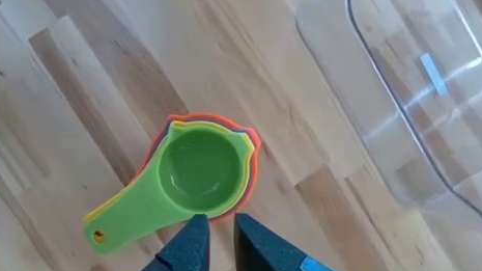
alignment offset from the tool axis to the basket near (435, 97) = Right 9.0 in, up 0.3 in
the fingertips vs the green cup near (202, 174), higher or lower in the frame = Lower
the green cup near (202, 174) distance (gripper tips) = 6.3 in
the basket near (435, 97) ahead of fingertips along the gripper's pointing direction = 9.3 in
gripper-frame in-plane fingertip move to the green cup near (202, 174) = Left 0.1 in, down 1.7 in
